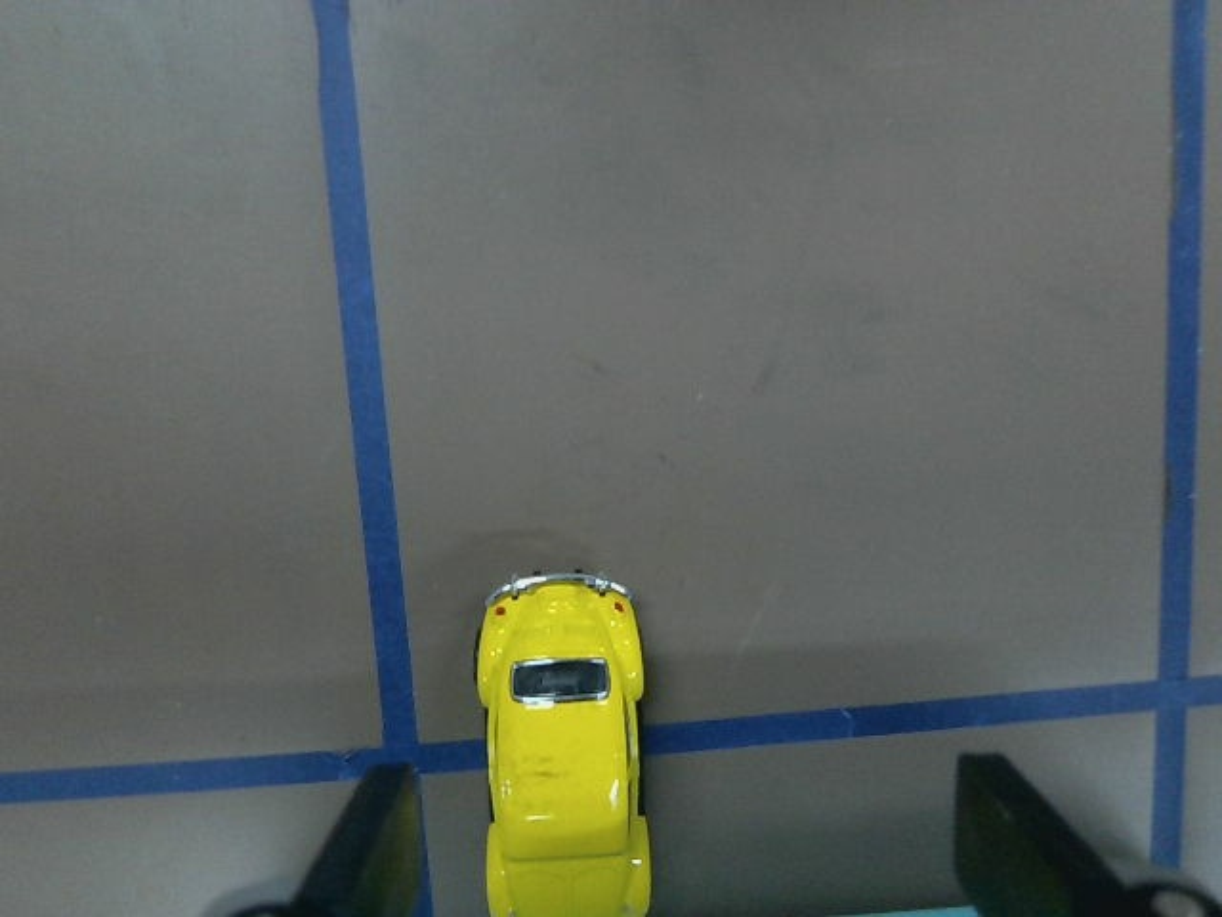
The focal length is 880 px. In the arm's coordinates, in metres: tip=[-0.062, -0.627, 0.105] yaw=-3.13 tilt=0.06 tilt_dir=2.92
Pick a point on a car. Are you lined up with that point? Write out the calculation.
Car: pixel (558, 648)
Where the gripper would land: (641, 632)
Error right in the picture ~ -0.023 m
Error up in the picture ~ -0.002 m
Picture right, in the arm's axes = (cos(yaw), sin(yaw)) = (cos(-3.13), sin(-3.13)) = (-1.000, -0.012)
Picture up, in the arm's axes = (-sin(yaw), cos(yaw)) = (0.012, -1.000)
Move = error right * picture right + error up * picture up = -0.023 * (-1.000, -0.012) + (-0.002) * (0.012, -1.000) = (0.023, 0.002) m
New position = tip + move = (-0.062, -0.627) + (0.023, 0.002) = (-0.039, -0.625) m
Length of the move = sqrt(0.023**2 + 0.002**2) = 0.023 m
Lined up (within 0.02 m)? 0.023 >= 0.02, so no
